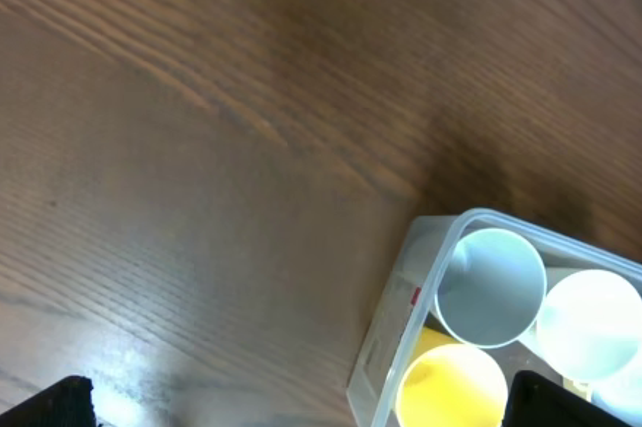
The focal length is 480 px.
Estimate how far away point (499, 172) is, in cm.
38.8
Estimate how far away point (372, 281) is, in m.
0.384
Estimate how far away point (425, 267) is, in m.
0.309
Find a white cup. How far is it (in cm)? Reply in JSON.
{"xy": [587, 334], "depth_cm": 31.8}
